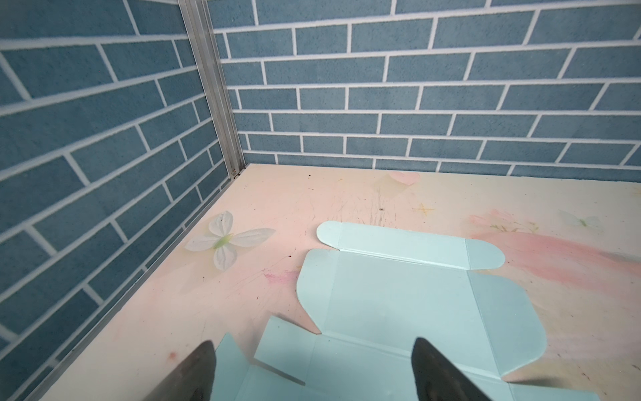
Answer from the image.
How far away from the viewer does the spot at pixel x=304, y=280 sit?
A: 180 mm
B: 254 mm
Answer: B
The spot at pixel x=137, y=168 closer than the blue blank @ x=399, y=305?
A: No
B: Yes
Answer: A
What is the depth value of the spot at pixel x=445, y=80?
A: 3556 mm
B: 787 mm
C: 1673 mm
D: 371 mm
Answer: D
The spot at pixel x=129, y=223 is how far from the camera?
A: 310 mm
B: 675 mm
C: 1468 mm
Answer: A
